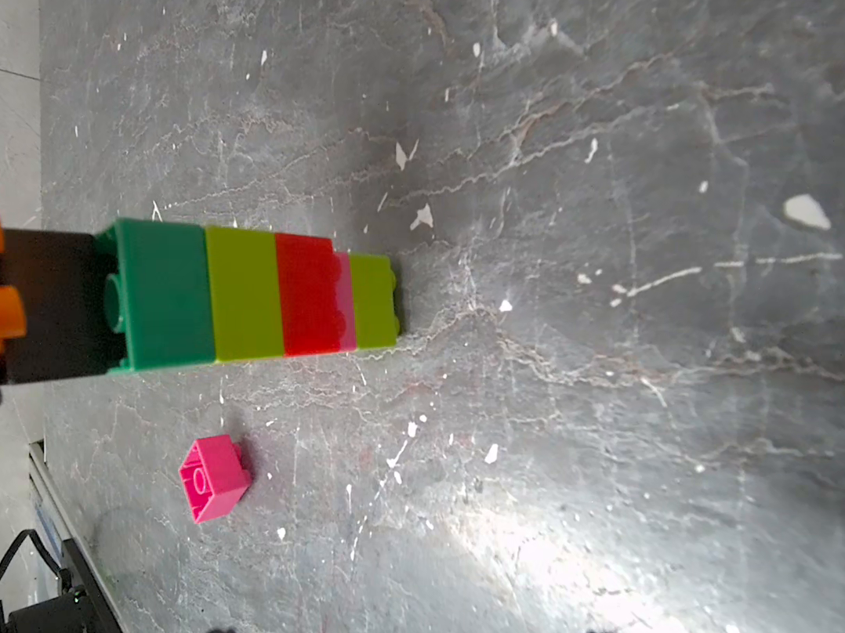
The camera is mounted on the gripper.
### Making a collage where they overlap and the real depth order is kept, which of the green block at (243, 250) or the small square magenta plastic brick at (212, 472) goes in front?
the green block

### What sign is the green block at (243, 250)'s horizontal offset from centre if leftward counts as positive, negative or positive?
positive

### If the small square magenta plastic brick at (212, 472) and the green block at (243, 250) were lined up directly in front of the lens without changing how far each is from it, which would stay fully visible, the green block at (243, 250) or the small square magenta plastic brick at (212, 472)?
the green block

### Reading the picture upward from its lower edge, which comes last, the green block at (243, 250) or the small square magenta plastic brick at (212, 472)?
the green block

